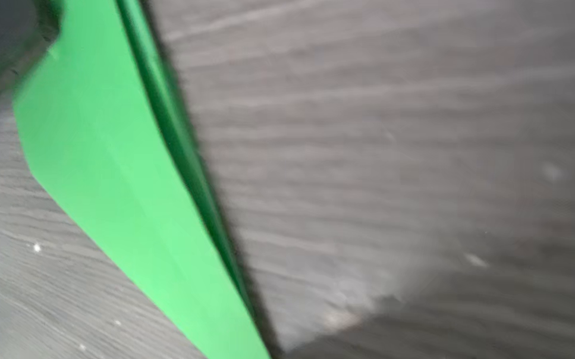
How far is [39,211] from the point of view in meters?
0.16

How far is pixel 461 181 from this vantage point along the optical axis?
2.55 inches

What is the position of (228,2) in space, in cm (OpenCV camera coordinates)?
(-1.3, -3.6, 8.6)

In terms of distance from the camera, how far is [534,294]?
61mm

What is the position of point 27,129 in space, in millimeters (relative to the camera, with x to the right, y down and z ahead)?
(-99, -18, 151)

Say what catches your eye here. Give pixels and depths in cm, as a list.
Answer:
- paper [104, 126]: 11.9 cm

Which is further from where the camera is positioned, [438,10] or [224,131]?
[224,131]

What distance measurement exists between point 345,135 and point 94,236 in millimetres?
102

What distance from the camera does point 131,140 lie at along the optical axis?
0.11 m

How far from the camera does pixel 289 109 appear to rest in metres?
0.08

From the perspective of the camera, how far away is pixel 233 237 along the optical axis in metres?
0.10

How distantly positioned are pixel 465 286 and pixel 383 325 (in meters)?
0.02

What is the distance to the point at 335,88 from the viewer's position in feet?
0.25

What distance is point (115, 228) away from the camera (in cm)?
12.8

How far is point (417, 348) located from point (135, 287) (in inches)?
3.62

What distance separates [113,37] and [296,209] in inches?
2.70

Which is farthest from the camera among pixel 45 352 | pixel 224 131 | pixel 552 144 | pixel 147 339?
pixel 45 352
